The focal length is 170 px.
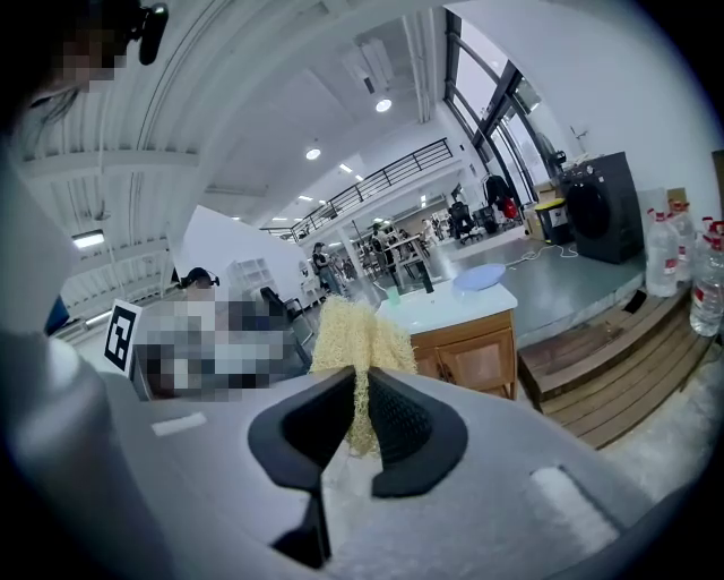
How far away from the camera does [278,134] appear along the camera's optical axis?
388.6cm

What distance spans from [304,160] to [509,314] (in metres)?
6.88

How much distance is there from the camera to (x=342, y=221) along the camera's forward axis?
6337 mm

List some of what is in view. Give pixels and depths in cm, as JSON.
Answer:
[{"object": "yellow sponge", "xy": [353, 330], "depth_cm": 11.4}]

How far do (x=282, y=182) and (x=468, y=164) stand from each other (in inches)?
251.05

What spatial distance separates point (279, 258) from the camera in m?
4.82

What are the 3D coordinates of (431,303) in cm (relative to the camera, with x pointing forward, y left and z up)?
(75.2, -32.7, -8.8)

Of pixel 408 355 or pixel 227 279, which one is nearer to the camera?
pixel 408 355

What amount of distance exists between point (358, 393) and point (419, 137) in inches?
287.50

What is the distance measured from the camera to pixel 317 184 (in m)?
6.12

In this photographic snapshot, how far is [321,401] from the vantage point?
0.07 m

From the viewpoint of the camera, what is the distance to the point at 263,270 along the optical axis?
13.322 ft

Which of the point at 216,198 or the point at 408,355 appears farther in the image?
the point at 216,198

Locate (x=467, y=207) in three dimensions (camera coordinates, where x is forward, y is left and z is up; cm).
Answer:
(383.1, -279.6, 197.9)

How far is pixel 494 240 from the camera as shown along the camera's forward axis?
295.9cm

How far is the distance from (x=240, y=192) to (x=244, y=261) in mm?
3484

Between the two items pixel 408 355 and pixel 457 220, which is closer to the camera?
pixel 408 355

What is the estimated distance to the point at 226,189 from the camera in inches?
183.72
